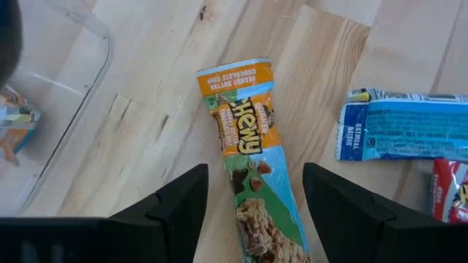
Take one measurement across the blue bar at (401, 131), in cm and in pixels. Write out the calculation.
Actual size ≈ 3.5 cm
Opposite edges: (401, 159), (402, 93)
Apparent size = √((402 - 401)² + (159 - 93)²) = 66 px
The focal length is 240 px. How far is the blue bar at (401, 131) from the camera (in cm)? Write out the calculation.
Depth = focal length × actual size / apparent size = 240 × 3.5 / 66 = 12.7 cm
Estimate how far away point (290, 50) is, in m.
0.147
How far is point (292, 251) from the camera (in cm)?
11.8
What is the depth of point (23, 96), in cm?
15.6
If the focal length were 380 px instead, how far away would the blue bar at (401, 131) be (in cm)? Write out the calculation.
Depth = focal length × actual size / apparent size = 380 × 3.5 / 66 = 20.2 cm
